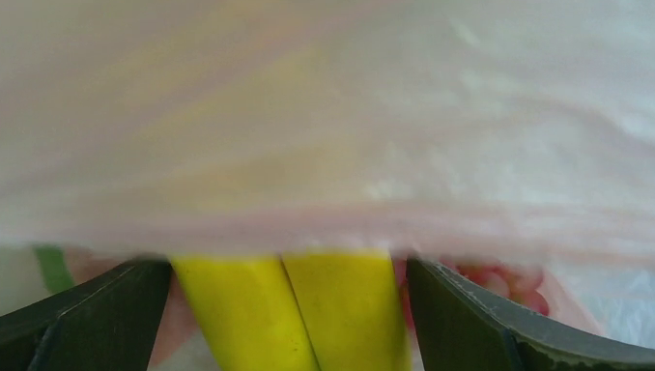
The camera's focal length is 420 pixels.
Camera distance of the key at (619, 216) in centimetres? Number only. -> Not in view
Estimate the true distance between the surface at (253, 154) and the surface at (244, 304). (in centimetres) Number only. -> 5.9
Where along the depth axis is the surface at (6, 23), counting from the camera in centimetres? Number only. -> 11.9
Can you see the yellow banana? Yes or no? -> Yes
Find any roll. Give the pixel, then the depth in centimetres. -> Not in this picture
